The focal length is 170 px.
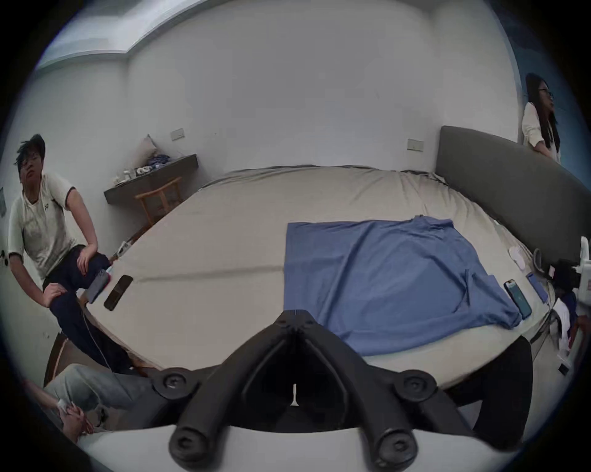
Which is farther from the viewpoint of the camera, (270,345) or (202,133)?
(202,133)

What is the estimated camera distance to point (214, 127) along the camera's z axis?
1.239 m

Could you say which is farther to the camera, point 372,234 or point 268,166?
point 268,166

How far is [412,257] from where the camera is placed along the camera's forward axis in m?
0.438

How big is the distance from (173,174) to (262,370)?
1.543m

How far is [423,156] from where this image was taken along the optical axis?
1190 millimetres

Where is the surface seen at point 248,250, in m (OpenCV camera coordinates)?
(-0.142, 0.043, 0.518)

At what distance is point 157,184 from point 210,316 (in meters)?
1.192

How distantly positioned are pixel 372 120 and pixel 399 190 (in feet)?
2.282

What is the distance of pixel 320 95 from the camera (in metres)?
1.048

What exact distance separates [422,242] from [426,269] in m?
0.135

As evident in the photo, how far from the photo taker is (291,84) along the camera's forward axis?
3.321 feet

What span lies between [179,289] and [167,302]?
0.171ft

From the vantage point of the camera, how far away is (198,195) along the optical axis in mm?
1015

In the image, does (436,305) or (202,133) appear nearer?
(436,305)

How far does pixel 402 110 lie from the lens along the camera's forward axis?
1.003 m

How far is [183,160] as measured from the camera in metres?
1.231

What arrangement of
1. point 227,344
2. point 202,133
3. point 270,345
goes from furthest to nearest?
point 202,133
point 227,344
point 270,345

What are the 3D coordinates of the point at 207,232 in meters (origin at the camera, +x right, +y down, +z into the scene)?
(-0.341, -0.017, 0.624)

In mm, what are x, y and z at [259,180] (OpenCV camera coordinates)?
(-250, -384, 1136)

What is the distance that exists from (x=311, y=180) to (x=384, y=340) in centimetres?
95.4

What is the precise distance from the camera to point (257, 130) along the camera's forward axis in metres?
1.252

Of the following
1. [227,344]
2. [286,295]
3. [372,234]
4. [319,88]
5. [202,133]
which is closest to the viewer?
[227,344]
